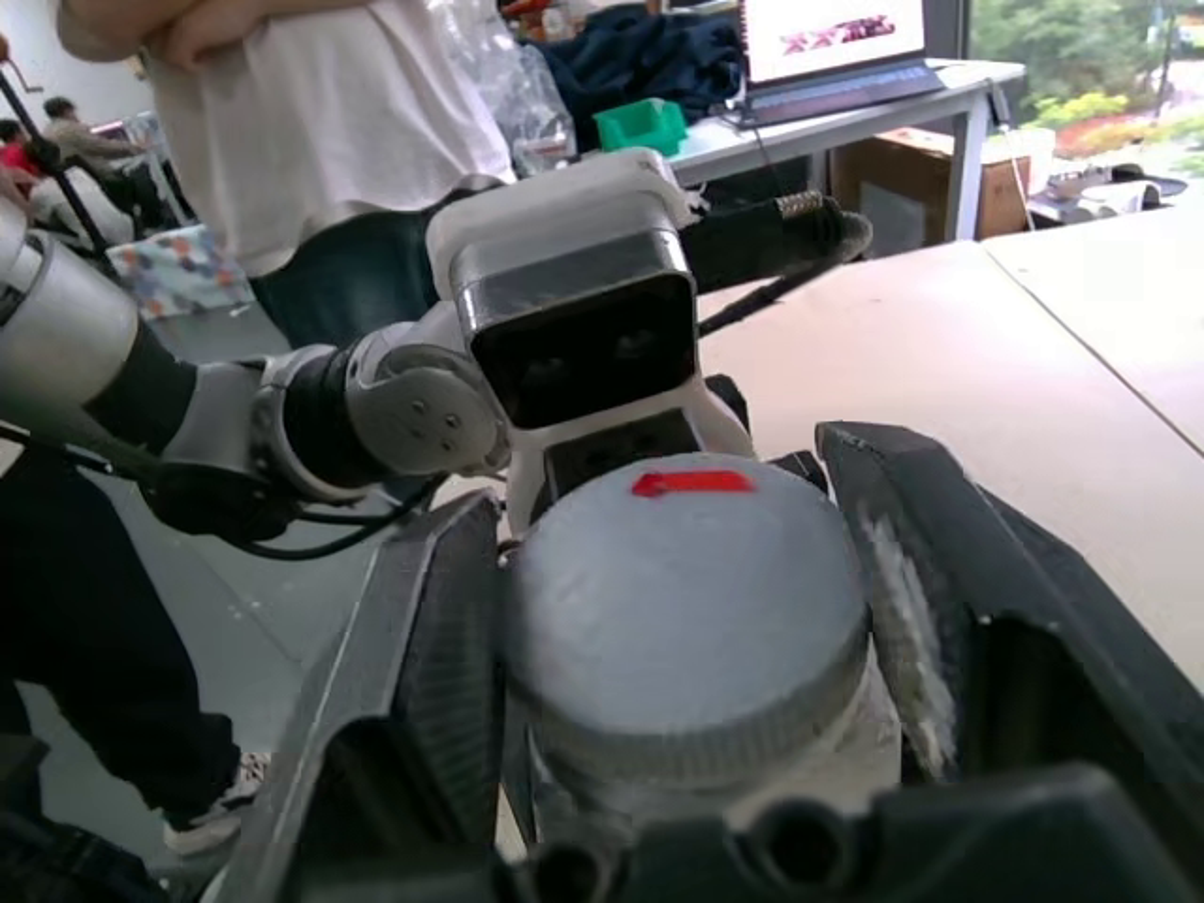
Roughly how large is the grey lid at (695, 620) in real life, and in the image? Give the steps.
True size: about 4.1 cm
Opposite edges: (505, 620), (866, 620)
Size in pixels = 866 - 505 = 361 px
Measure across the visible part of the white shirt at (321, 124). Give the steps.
True size: about 36.8 cm
Opposite edges: (181, 178), (460, 71)
Size in pixels = sqrt((460 - 181)^2 + (178 - 71)^2) = 299 px
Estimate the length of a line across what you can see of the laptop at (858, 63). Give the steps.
True size: about 29.7 cm
Opposite edges: (747, 63), (926, 63)
Size in pixels = 926 - 747 = 179 px
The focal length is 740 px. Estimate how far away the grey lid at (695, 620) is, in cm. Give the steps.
Distance from the camera = focal length * true size / size in pixels = 740 * 4.1 / 361 = 8.4 cm
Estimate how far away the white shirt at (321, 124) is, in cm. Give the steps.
Distance from the camera = focal length * true size / size in pixels = 740 * 36.8 / 299 = 91.1 cm
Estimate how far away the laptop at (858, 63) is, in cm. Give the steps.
Distance from the camera = focal length * true size / size in pixels = 740 * 29.7 / 179 = 122.8 cm
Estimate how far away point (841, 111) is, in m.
1.107
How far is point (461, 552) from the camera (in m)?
0.088
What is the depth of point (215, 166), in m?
0.883
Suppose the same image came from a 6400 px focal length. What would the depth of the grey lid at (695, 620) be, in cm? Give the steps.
Distance from the camera = focal length * true size / size in pixels = 6400 * 4.1 / 361 = 72.7 cm
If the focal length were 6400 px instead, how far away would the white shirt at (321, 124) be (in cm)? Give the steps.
Distance from the camera = focal length * true size / size in pixels = 6400 * 36.8 / 299 = 787.7 cm
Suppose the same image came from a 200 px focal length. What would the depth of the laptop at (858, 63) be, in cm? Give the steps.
Distance from the camera = focal length * true size / size in pixels = 200 * 29.7 / 179 = 33.2 cm
